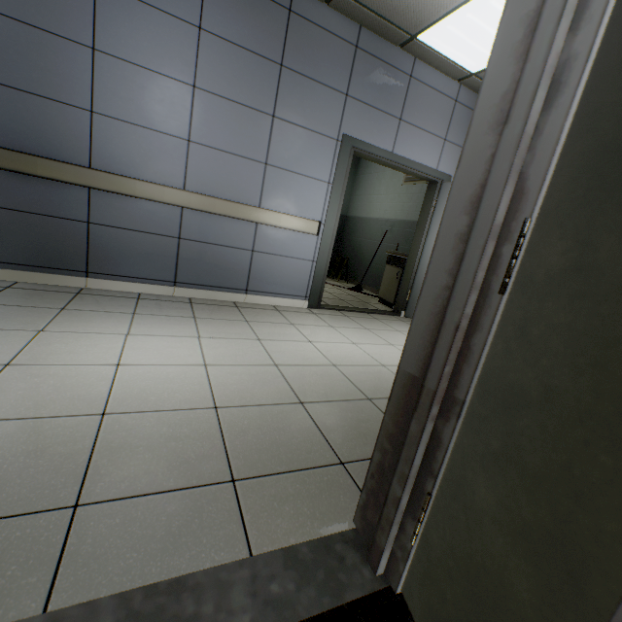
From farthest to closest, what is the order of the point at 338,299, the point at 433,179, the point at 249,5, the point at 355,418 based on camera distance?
the point at 338,299, the point at 433,179, the point at 249,5, the point at 355,418

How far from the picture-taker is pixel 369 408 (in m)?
1.97

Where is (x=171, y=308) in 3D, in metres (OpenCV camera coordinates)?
(-1.37, -0.02, 3.06)

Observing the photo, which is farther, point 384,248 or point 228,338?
point 384,248

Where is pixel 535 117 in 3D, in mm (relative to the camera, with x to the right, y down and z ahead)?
(485, -419, 673)

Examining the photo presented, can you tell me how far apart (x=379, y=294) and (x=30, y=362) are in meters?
5.00

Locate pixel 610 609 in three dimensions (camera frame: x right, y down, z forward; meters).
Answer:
(0.46, 0.46, 0.48)

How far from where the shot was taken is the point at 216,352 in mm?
2309

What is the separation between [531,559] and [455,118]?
511 centimetres

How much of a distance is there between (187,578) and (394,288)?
16.2 feet

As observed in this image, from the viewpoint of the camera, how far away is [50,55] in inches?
101

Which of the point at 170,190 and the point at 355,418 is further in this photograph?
the point at 170,190

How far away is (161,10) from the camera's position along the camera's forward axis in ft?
9.07

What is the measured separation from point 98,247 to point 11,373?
74.8 inches

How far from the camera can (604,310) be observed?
0.54 m

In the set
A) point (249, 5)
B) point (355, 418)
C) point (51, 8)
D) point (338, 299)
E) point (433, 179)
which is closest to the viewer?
point (355, 418)

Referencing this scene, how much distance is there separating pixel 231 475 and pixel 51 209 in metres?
3.09

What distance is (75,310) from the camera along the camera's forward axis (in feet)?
8.29

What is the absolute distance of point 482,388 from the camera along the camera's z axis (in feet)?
2.47

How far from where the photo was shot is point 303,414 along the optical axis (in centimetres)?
176

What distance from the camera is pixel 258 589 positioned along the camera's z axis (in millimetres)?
874

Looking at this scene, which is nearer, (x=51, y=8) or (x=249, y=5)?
(x=51, y=8)

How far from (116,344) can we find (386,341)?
8.40 ft
